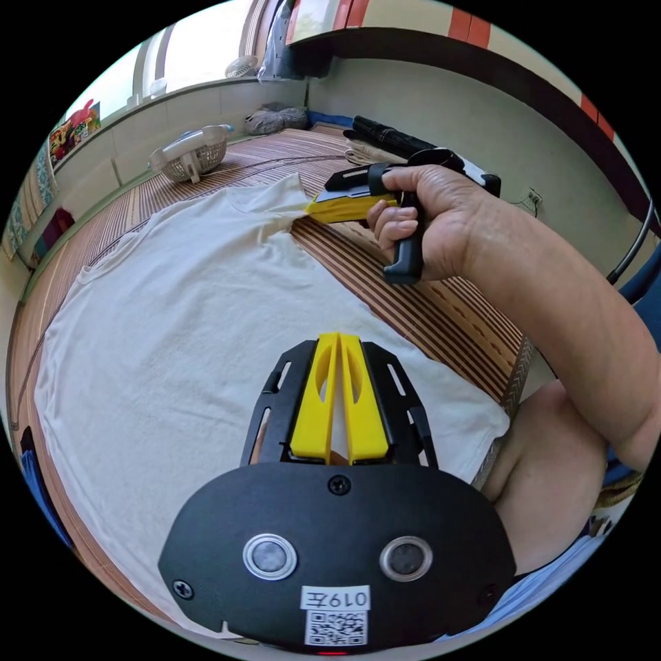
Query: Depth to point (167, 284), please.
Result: 23.5 cm
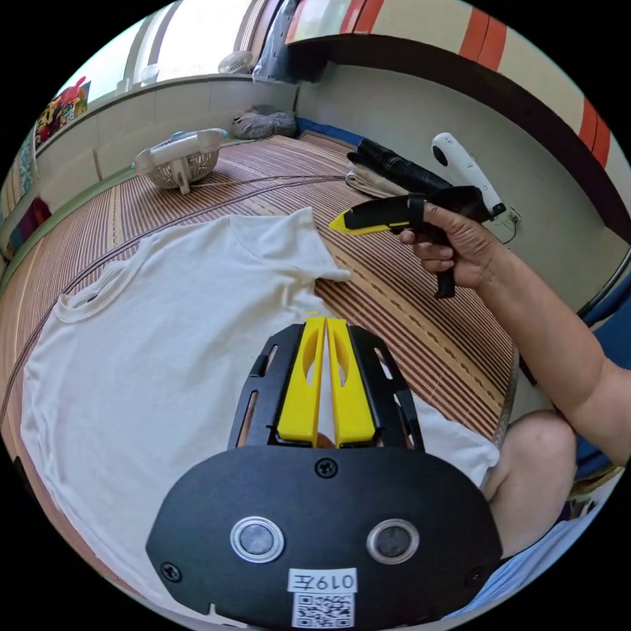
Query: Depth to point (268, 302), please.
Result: 28.8 cm
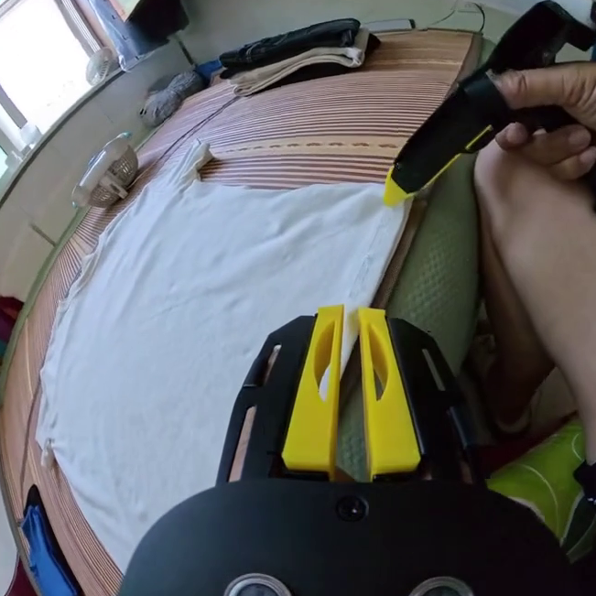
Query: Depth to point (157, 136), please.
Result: 141.7 cm
